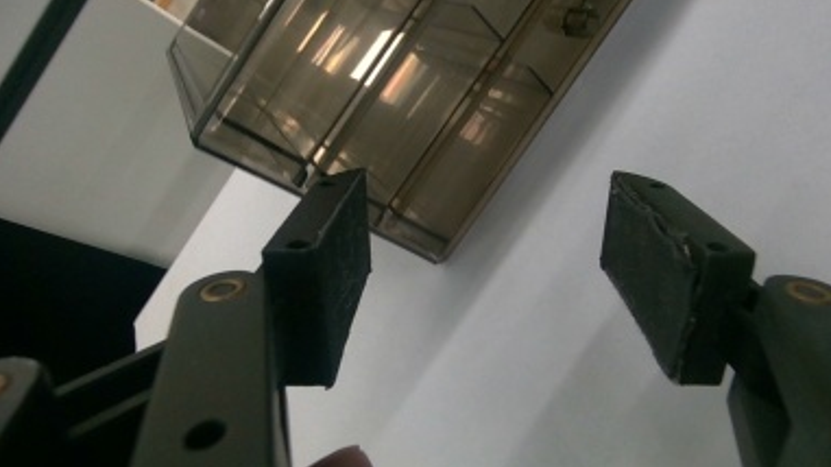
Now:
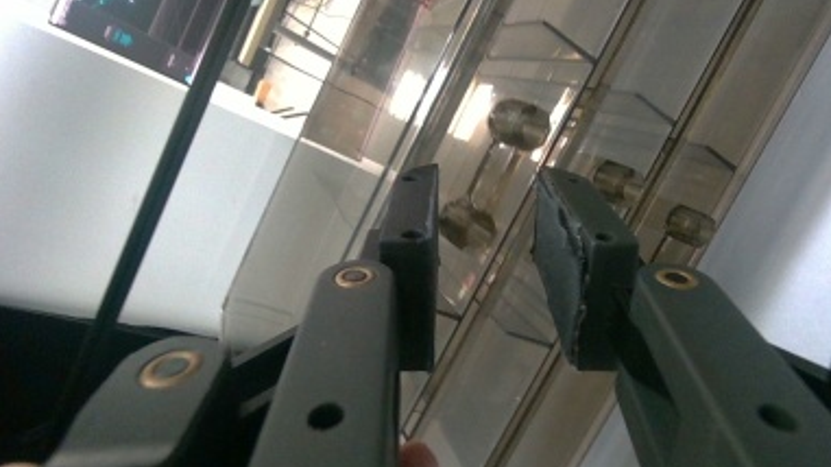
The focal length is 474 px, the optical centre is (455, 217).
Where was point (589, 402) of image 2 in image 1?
[522, 117]
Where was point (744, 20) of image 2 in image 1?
out of view
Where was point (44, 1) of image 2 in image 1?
out of view
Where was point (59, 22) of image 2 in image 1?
out of view
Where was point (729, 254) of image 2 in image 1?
[645, 6]
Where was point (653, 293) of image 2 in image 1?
on the gripper
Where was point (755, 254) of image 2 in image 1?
[665, 1]
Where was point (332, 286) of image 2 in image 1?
on the gripper
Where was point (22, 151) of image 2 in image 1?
out of view
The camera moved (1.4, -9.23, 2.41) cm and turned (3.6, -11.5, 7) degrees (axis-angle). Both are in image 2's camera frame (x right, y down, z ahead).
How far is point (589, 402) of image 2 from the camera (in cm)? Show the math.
Same point in image 1: (522, 117)
Lens distortion: small
Without the rotation = (522, 117) rotated by (-3.6, 11.5, -7) degrees = (610, 130)
Parallax in y = 130 - 402 = -272 px
Pixels from centre = 130 - 217 = -87 px
Depth = (focal length * move down - pixels from centre * move ahead) / parallax = (474 * (-9.23) - (-87) * 2.41) / (-272) = (-4375.02 - (-209.67)) / (-272) = -4165.35 / (-272) = 15.3 cm
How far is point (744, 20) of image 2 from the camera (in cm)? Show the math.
Same point in image 1: out of view, so can't triangulate
Depth by eye ~ 12.7 cm
